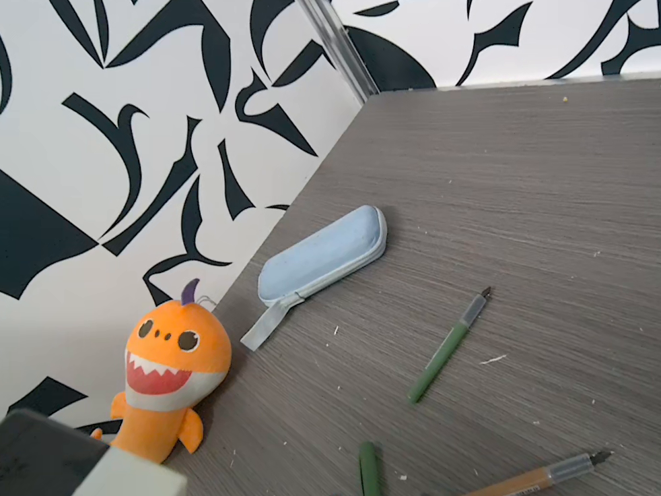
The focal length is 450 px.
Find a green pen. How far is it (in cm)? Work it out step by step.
Pixel: (458, 332)
Endpoints: (410, 401), (490, 287)
Span in pixels = √((490 − 410)² + (401 − 287)²) = 139 px
Physical span ≈ 12.3 cm
Distance = focal length × physical span ÷ span in pixels = 450 × 12.3 ÷ 139 = 39.8 cm
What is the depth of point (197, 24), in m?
0.632
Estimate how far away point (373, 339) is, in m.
0.472
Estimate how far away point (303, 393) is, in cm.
48.0
